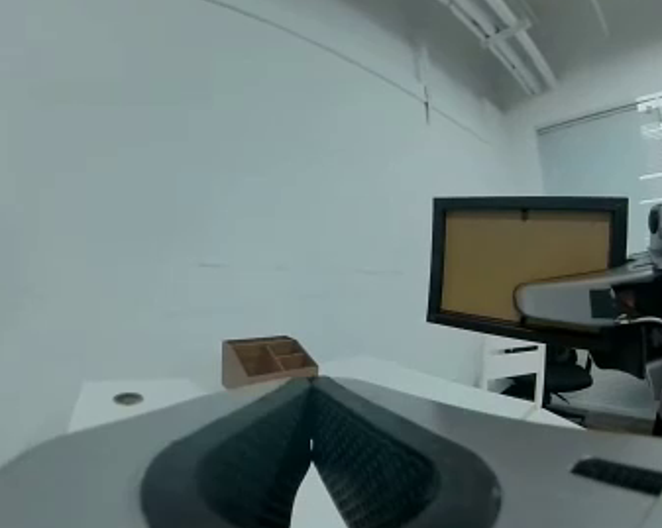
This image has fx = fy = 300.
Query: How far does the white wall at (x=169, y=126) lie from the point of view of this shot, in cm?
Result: 86.4 cm, roughly.
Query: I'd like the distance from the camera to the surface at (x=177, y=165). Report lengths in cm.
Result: Around 88.9 cm.
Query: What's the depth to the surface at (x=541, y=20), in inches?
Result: About 84.5 in from the camera.
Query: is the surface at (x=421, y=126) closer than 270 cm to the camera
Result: Yes
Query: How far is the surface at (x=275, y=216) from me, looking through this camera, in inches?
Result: 43.9 in from the camera.
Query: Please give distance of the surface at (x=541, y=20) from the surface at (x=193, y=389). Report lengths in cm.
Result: Roughly 405.7 cm in a straight line.
